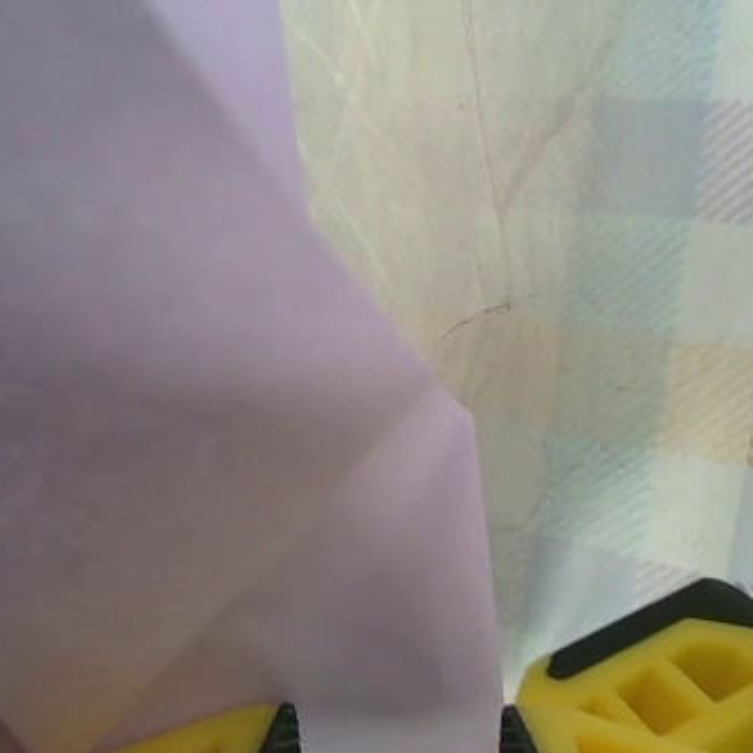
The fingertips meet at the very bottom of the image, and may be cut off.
[INFO] lateral correction for the paper near (111, 475) (mm): 25 left
[INFO] Image-frame vertical shift to point the gripper at the paper near (111, 475): up
[INFO] estimated depth of the paper near (111, 475) (mm): 78
